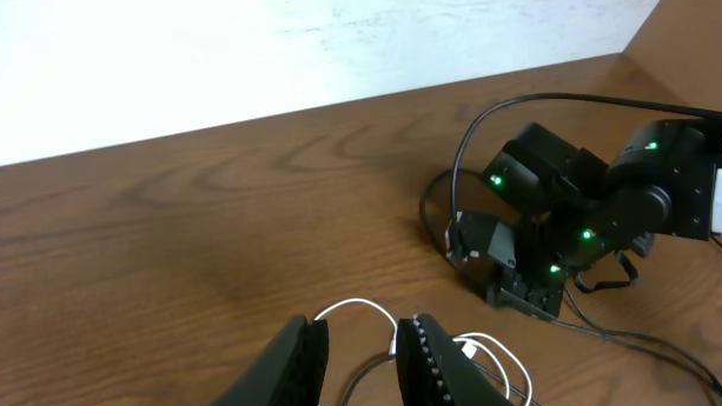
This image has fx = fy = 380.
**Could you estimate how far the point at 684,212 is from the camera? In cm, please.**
~23.9 cm

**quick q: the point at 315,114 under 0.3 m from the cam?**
no

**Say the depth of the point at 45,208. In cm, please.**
~46.5 cm

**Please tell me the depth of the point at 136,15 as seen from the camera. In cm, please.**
~42.5 cm

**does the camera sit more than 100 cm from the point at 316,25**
no

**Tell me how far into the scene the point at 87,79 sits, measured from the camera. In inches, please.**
~18.0 in

